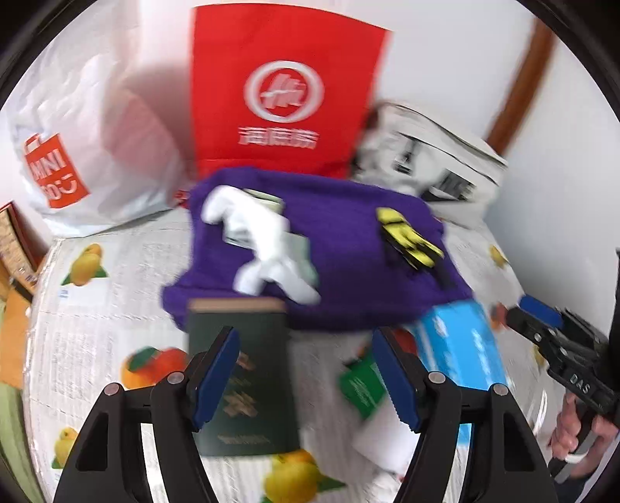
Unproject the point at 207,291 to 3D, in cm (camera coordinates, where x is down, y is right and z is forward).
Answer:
(1.9, -8.3, 18.8)

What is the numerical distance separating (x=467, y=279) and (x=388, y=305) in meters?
0.214

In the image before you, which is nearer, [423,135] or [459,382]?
[459,382]

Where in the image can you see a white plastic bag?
[77, 155]

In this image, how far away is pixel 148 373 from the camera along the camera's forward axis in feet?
0.583

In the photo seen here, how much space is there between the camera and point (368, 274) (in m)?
0.292

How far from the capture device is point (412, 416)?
62 mm

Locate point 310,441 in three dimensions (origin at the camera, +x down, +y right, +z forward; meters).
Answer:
(0.160, 0.004, 0.179)

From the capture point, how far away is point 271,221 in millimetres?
203

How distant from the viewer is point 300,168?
1.064 ft

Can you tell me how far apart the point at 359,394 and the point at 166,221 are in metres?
0.313

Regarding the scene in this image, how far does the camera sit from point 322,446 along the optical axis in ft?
0.582

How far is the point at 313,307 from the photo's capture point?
0.215 m

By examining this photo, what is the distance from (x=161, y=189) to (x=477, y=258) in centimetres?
54.4

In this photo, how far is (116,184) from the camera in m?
0.188

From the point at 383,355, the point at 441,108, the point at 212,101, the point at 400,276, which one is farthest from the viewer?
the point at 441,108

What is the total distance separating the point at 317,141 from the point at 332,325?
236 millimetres

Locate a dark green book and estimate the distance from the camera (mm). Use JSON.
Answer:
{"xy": [240, 372], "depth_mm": 148}

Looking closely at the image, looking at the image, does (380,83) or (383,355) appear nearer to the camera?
(383,355)

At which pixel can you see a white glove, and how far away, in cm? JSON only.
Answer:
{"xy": [263, 240], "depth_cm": 19.6}

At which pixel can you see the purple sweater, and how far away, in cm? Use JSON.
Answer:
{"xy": [341, 252], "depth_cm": 30.3}
